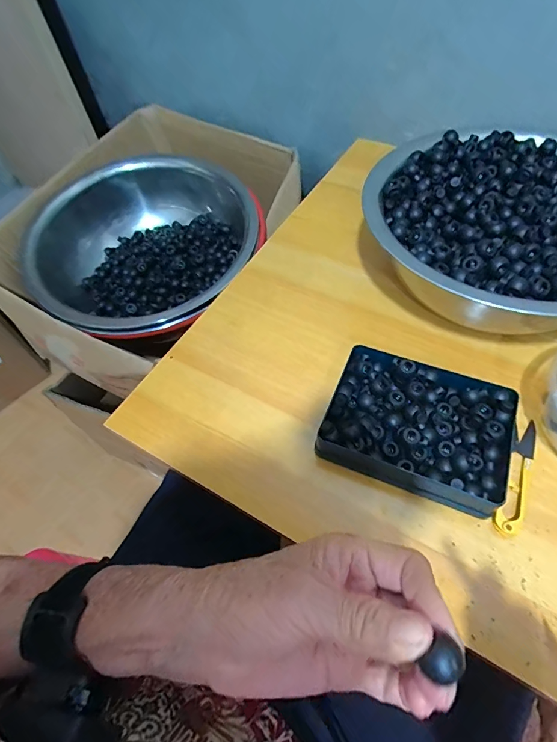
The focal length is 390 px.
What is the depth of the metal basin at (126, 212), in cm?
58.7
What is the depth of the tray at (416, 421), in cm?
33.4
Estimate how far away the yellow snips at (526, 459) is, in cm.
31.8
